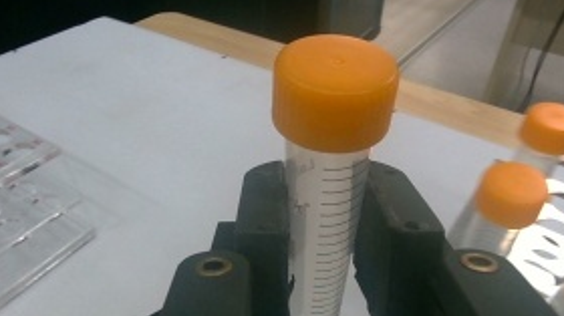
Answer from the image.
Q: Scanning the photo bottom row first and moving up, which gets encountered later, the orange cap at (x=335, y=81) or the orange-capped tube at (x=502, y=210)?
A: the orange cap
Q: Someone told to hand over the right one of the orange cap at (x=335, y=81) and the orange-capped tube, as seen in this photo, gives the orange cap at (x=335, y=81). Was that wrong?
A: yes
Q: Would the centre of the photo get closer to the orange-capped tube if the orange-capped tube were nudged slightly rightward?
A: no
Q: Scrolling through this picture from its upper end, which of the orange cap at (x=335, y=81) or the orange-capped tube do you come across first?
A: the orange cap
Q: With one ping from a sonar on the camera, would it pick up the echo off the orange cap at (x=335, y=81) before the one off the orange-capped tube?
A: yes
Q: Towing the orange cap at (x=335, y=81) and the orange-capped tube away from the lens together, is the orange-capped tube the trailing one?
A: no
